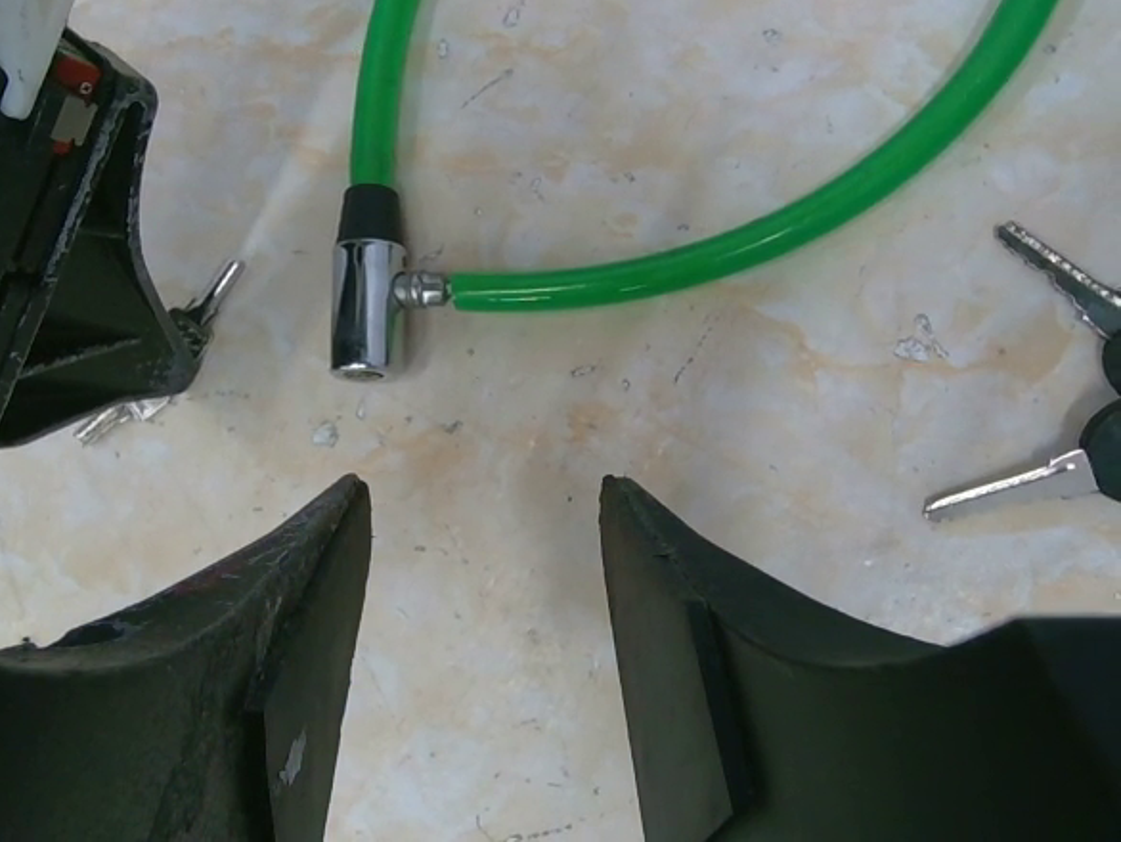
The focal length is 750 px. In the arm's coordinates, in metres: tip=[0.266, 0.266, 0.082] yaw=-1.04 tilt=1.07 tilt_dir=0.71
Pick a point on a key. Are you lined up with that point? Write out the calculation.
Key: pixel (1089, 469)
Spot straight below the gripper: (566, 498)
Gap right in the image ~ 0.128 m
Gap up in the image ~ 0.006 m
Image right, in the arm's axes = (cos(yaw), sin(yaw)) = (cos(-1.04), sin(-1.04)) = (0.506, -0.862)
Image up, in the arm's axes = (-sin(yaw), cos(yaw)) = (0.862, 0.506)
Move = gap right * image right + gap up * image up = 0.128 * (0.506, -0.862) + 0.006 * (0.862, 0.506) = (0.070, -0.107) m
New position = tip + move = (0.266, 0.266) + (0.070, -0.107) = (0.336, 0.159) m
Distance to move = sqrt(0.070**2 + (-0.107)**2) = 0.128 m
Lined up (within 0.02 m)? 0.128 >= 0.02, so no
